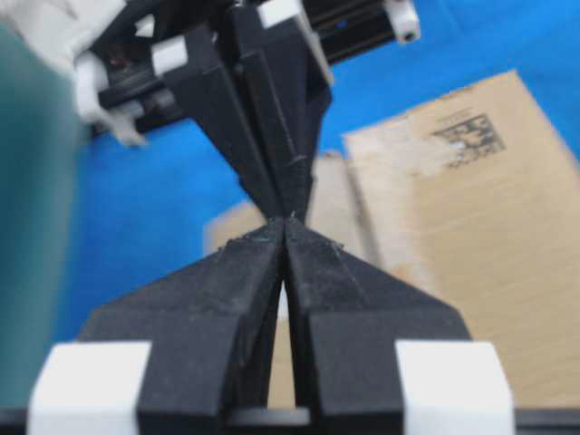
> I need to know if pixel (x=366, y=182) is closer than 16 centimetres to the camera. Answer yes or no.
No
> For the log: distance between pixel (x=100, y=242) and pixel (x=570, y=88)? Reply in plain English.
Somewhere around 46.9 centimetres.
> Pixel (x=72, y=113) further away than pixel (x=570, y=88)? Answer yes or no.
Yes
> How far apart are pixel (x=366, y=182) and pixel (x=216, y=167) in real space, point to point? Reply in plain English.
It's about 29.8 centimetres.
